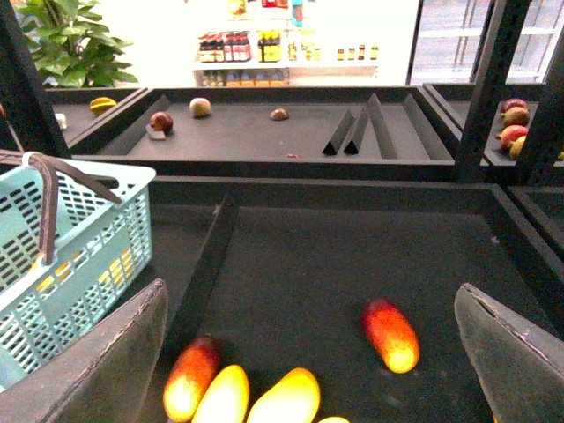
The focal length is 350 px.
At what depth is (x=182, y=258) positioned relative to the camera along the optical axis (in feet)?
2.34

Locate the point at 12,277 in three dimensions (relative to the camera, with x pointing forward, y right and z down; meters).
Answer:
(0.629, -0.488, 0.111)

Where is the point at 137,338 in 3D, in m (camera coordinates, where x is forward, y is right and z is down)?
(0.081, -0.034, 0.028)

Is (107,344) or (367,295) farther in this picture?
(367,295)

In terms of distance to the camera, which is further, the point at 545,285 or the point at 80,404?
the point at 545,285

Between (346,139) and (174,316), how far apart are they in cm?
86.4

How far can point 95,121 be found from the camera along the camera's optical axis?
1241 millimetres

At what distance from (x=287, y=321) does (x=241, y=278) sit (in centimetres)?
13.4

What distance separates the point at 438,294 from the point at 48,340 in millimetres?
615

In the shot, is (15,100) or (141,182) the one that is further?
(15,100)

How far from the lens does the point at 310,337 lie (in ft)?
1.82

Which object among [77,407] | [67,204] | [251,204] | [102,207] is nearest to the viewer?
[77,407]

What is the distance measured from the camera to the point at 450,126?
3.492 ft

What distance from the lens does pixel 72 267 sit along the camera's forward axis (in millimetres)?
477

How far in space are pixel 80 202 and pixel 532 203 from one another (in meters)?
0.91

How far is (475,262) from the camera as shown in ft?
2.28

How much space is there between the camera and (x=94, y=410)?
0.07m

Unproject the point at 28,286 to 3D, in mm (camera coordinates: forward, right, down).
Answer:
(382, -279, 78)

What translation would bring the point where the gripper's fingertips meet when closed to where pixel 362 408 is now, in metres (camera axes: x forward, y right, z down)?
(0.360, 0.098, 0.232)

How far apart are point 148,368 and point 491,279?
0.71m

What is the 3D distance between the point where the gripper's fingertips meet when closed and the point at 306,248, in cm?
64.4

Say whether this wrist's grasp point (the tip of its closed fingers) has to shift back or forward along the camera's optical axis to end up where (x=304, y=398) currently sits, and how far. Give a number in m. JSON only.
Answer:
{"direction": "forward", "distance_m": 0.329}

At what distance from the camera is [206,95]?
5.241 ft

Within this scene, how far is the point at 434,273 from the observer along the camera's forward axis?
2.195 feet

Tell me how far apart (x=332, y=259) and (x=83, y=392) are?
2.181ft

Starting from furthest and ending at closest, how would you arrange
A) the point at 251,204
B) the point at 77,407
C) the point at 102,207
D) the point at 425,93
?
the point at 425,93 > the point at 251,204 > the point at 102,207 > the point at 77,407

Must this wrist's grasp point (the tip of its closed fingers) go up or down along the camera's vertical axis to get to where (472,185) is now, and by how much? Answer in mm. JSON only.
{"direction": "up", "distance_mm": 92}
